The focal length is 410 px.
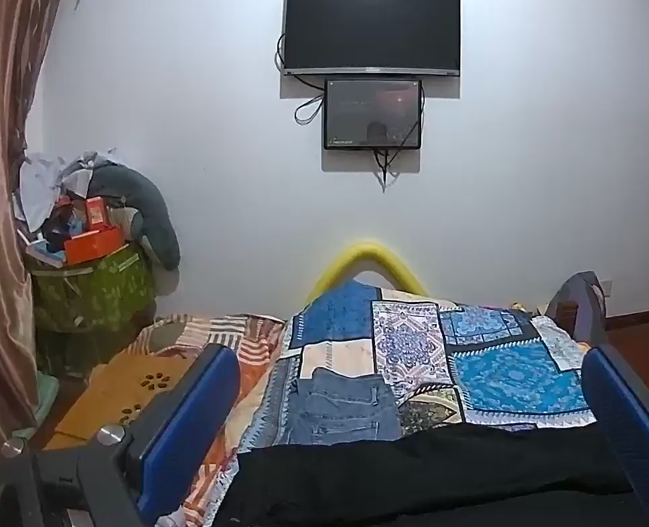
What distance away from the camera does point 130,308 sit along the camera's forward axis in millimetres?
1615

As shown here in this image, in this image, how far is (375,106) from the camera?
1.557 metres

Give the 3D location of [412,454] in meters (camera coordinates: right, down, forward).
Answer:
(0.116, 0.281, 0.548)

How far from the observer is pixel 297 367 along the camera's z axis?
0.914 m

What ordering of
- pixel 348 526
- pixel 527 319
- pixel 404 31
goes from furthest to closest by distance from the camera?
pixel 404 31 → pixel 527 319 → pixel 348 526

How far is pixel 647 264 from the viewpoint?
5.760 feet

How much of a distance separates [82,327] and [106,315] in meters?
0.164

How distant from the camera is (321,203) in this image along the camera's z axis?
1.768 m

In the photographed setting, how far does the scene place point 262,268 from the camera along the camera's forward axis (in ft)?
6.140

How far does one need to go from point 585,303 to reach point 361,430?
56.49 inches

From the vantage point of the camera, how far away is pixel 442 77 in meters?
1.566

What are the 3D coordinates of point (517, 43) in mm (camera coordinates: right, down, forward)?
(816, -978, 1482)

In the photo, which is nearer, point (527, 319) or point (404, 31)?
point (527, 319)

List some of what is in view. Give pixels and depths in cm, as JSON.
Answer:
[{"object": "cluttered green box", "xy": [94, 282], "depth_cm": 144.6}, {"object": "TV", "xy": [372, 26], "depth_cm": 145.4}, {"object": "patchwork bedspread", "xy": [495, 374], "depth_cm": 77.9}]

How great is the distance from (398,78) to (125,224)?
1297 millimetres

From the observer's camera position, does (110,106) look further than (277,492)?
Yes

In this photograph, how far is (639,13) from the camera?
1.343 m

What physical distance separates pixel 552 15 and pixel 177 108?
1.774 metres
